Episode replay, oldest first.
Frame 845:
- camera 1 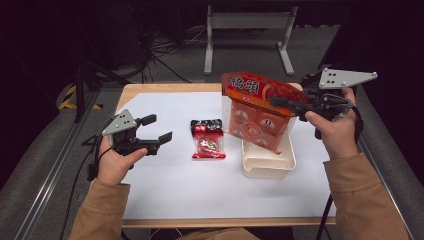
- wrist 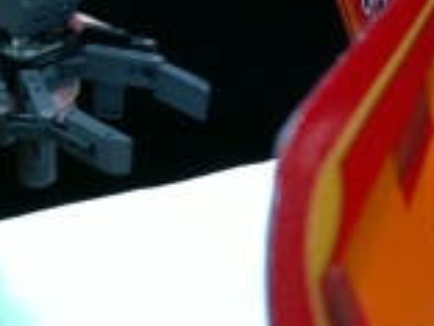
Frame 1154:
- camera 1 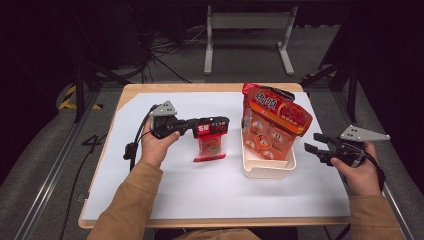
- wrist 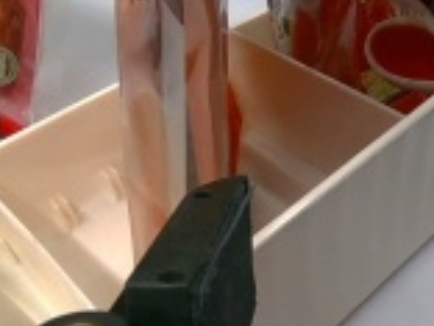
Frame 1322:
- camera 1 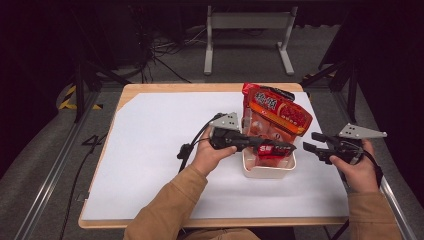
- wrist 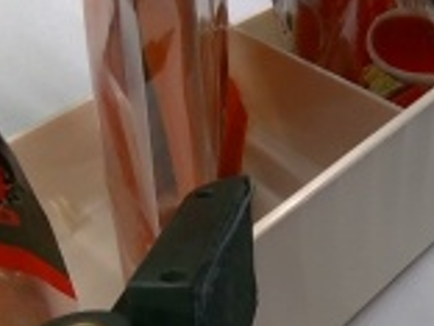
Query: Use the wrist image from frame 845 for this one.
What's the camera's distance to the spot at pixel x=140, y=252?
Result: 0.58 m
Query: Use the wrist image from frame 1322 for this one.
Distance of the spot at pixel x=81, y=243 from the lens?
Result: 0.28 m
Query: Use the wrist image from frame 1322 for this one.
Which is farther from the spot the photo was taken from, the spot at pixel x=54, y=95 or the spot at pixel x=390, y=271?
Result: The spot at pixel x=54, y=95
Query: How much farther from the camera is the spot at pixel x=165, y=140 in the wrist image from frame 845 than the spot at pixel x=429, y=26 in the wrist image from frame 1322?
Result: 1.20 m
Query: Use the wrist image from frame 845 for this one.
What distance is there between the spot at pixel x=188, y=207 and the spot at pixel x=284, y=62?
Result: 0.85 m
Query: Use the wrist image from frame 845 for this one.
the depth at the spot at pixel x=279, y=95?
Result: 1.44 m
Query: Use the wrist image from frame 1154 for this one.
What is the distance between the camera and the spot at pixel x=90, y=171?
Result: 0.28 m
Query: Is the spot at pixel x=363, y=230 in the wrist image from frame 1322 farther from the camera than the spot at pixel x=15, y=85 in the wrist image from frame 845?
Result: No
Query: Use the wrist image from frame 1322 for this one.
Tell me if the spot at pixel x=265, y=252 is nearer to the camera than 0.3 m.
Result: Yes
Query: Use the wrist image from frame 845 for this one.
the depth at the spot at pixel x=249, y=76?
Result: 1.39 m
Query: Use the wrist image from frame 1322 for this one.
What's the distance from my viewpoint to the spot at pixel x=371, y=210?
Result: 0.18 m
